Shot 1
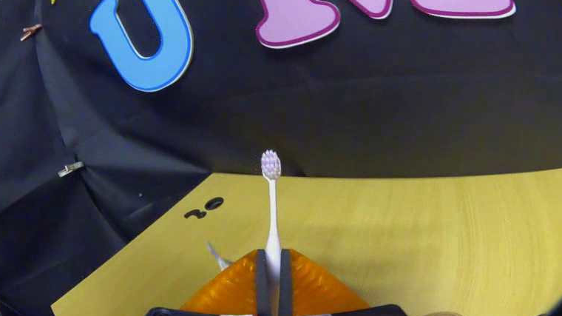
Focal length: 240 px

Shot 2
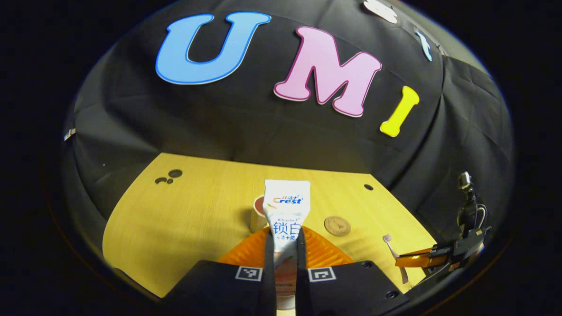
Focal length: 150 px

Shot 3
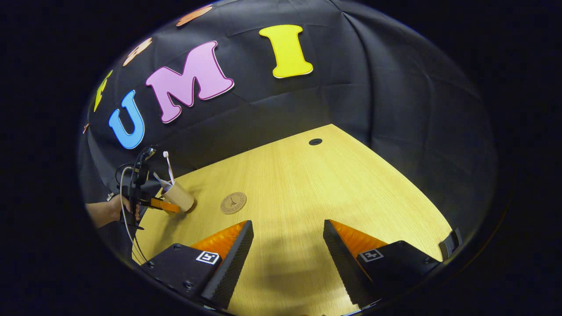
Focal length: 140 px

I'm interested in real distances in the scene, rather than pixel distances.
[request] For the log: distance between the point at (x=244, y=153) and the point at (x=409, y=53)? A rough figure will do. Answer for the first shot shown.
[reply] 16 inches
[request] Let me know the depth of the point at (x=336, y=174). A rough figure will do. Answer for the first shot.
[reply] 19 inches
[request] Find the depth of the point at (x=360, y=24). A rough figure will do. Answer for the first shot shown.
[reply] 10 inches
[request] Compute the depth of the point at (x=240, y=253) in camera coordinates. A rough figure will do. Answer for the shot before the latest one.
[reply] 3 inches
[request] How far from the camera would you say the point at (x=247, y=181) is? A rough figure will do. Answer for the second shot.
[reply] 20 inches
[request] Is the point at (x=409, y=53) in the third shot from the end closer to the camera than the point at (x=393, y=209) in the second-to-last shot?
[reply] yes
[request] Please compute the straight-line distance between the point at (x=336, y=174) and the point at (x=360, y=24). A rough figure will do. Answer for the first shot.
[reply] 13 inches
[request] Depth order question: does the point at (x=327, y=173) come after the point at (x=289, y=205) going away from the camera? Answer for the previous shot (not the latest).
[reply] yes
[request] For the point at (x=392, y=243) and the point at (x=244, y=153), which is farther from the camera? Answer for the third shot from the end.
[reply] the point at (x=244, y=153)
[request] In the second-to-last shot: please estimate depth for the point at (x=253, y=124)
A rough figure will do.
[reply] 19 inches
